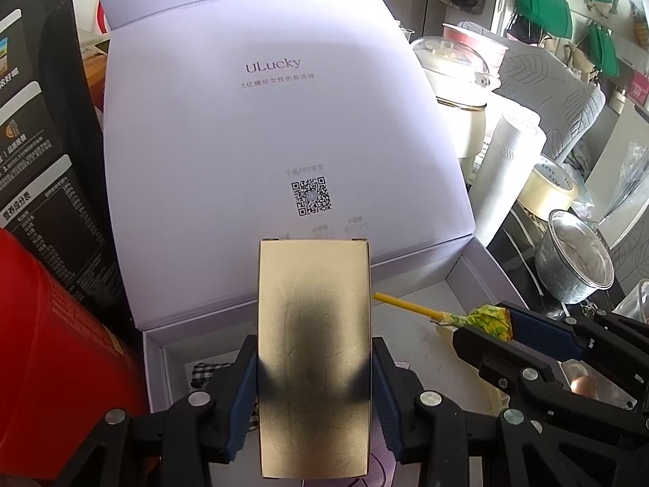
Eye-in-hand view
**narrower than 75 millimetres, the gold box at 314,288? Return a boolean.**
true

